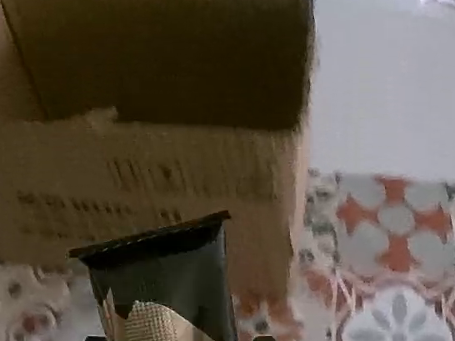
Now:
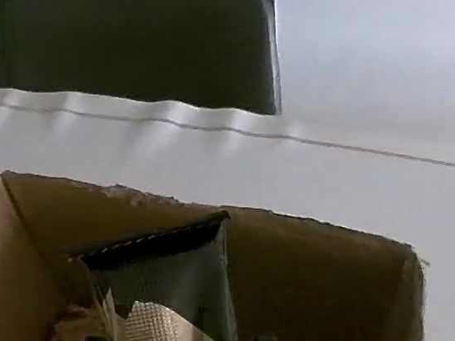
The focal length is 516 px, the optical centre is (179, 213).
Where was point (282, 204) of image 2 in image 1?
hidden
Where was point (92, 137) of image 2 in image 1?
hidden
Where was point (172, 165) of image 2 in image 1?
hidden
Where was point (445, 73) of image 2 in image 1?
out of view
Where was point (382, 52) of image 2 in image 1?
out of view
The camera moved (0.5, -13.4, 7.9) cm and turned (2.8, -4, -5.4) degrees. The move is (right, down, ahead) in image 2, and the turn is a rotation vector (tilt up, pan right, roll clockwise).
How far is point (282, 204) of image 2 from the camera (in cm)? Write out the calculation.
Match in image 1: hidden, so can't triangulate
Estimated depth ≈ 44.8 cm
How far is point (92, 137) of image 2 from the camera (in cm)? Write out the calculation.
Match in image 1: hidden, so can't triangulate
Estimated depth ≈ 54.3 cm
